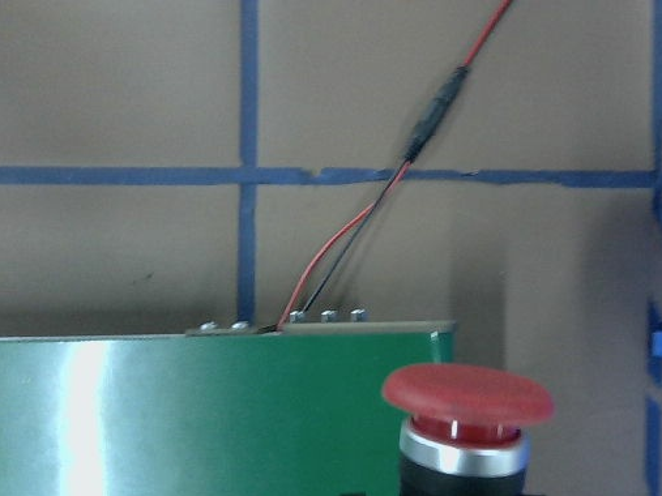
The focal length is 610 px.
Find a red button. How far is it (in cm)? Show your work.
Pixel: (469, 400)
Edge pixels: (386, 398), (551, 412)
Span in pixels = √((551 - 386)² + (412 - 398)²) = 166 px
Real span ≈ 4.1 cm
Distance from the camera = focal length · real span / span in pixels = 610 · 4.1 / 166 = 15.1 cm
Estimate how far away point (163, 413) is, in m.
0.309
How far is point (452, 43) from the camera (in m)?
0.382
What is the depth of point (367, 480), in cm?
31.4
